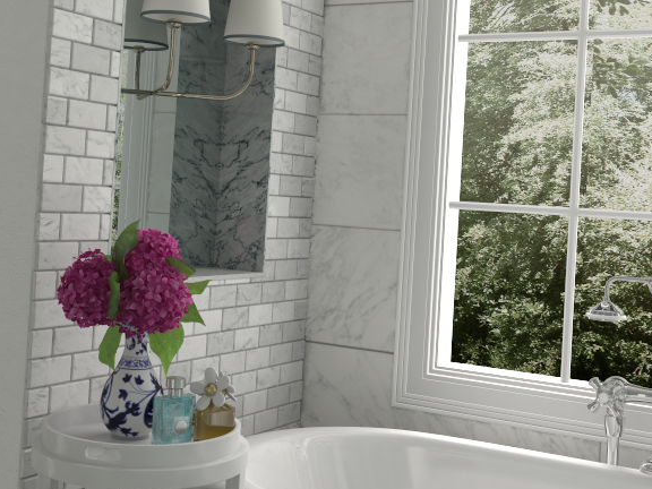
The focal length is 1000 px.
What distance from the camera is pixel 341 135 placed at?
327cm

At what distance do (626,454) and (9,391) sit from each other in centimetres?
166

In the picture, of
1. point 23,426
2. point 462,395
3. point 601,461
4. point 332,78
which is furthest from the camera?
point 332,78

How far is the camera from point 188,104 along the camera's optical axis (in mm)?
3010

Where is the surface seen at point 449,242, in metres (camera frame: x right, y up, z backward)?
(0.39, 0.01, -3.14)

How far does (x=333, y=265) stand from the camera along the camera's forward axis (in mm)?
3288

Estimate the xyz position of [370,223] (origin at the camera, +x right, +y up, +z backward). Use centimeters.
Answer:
(14, 7, -322)

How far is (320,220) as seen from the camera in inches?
130

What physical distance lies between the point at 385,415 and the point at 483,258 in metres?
5.36

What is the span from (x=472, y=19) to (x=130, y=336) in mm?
6866

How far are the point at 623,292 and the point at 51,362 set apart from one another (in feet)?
20.5

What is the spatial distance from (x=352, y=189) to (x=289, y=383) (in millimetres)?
660

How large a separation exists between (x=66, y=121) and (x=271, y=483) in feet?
3.45

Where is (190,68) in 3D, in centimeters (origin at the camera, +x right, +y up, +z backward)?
(-41, 53, -300)

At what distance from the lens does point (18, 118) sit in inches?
91.1

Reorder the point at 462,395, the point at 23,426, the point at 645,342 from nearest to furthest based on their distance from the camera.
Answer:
the point at 23,426 → the point at 462,395 → the point at 645,342

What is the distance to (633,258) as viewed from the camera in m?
7.81

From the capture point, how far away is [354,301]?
3.25 m

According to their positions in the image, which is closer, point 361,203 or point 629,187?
point 361,203

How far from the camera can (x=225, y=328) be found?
295 centimetres

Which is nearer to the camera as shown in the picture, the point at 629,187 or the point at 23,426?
the point at 23,426

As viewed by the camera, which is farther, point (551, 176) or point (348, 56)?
point (551, 176)

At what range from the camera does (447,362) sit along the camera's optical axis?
3.19 m
